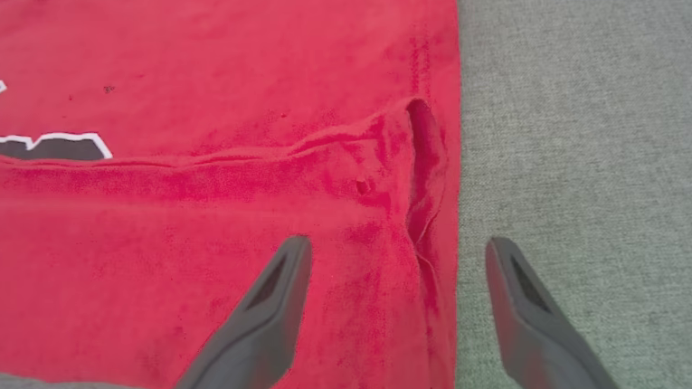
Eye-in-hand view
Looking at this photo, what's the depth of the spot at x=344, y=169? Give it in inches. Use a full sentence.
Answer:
From where the picture was taken, the spot at x=344, y=169 is about 6.2 in away.
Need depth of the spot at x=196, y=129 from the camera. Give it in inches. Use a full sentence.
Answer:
The distance between the lens and the spot at x=196, y=129 is 7.5 in.
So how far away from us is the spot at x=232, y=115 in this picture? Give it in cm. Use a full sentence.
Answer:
Measured from the camera, the spot at x=232, y=115 is 19.2 cm away.
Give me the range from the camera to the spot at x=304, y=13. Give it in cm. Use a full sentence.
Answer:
The camera sees the spot at x=304, y=13 at a depth of 21.5 cm.
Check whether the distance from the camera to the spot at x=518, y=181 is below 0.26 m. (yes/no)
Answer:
Yes.
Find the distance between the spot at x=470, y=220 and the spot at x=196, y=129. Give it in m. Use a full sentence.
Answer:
The estimated distance from the spot at x=196, y=129 to the spot at x=470, y=220 is 0.118 m.
